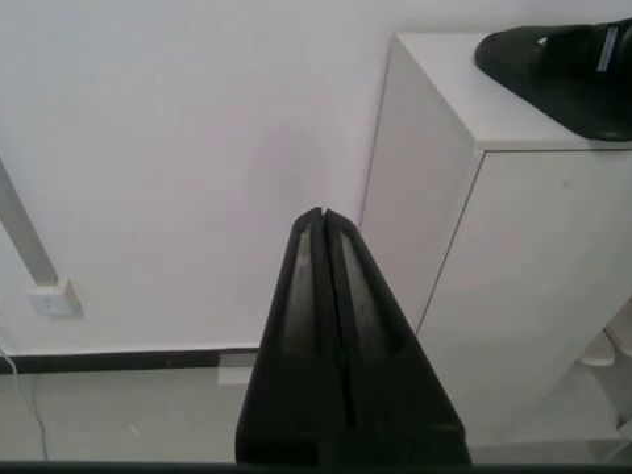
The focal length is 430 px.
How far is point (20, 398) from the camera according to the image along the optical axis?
35.68 inches

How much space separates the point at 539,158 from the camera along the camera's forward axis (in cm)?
34.5

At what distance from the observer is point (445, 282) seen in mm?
427

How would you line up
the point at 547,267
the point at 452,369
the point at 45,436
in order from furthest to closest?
the point at 45,436, the point at 452,369, the point at 547,267

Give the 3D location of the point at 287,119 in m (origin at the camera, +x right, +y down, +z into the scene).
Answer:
(-0.040, -0.162, 0.599)

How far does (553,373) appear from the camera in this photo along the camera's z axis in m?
0.615

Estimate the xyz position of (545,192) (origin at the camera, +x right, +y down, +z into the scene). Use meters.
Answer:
(0.187, -0.036, 0.368)

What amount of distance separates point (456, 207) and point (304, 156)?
314 mm

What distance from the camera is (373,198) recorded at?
2.139 ft

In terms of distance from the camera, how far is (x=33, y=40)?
0.493 metres

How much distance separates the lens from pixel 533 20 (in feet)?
1.812

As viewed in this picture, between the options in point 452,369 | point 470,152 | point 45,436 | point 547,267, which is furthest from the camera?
point 45,436

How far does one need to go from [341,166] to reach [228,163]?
16.9 cm

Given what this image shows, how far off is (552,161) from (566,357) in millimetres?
357

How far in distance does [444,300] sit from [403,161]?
166mm

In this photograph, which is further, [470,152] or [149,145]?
[149,145]

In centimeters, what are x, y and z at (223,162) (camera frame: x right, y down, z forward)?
(-13.8, -10.9, 63.5)

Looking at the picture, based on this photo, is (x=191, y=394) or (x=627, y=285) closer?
(x=627, y=285)

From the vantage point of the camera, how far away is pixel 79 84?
0.534 meters

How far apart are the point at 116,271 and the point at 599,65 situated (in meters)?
0.739

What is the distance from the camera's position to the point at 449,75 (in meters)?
0.428

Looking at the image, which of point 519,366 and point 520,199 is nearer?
point 520,199

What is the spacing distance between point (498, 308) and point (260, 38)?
41.4 centimetres
